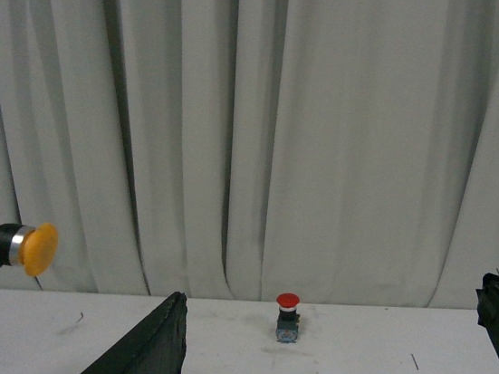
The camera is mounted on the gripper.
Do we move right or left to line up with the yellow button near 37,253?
left
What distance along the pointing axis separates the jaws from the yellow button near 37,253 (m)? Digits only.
0.168
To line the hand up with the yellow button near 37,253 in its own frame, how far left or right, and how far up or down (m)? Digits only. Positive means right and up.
(-0.223, -0.111)
